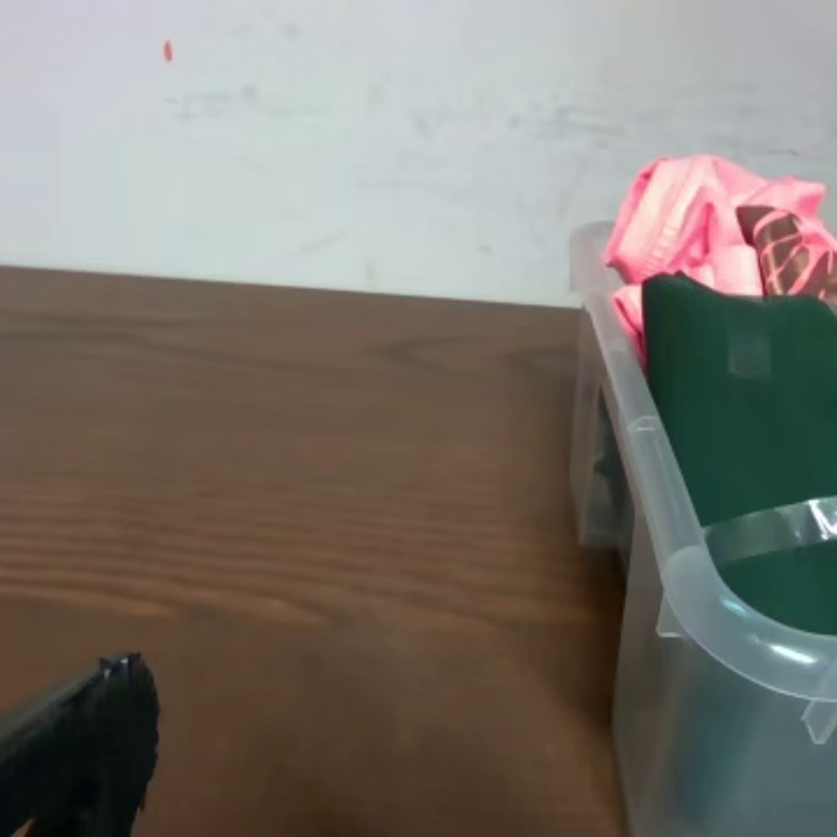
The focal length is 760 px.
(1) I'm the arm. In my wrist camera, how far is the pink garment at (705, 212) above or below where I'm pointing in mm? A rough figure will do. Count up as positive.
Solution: 9
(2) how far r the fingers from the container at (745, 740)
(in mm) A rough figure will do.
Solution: 112
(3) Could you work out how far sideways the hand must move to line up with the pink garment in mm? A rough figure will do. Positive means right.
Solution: 90
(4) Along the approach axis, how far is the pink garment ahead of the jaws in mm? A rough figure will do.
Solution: 263
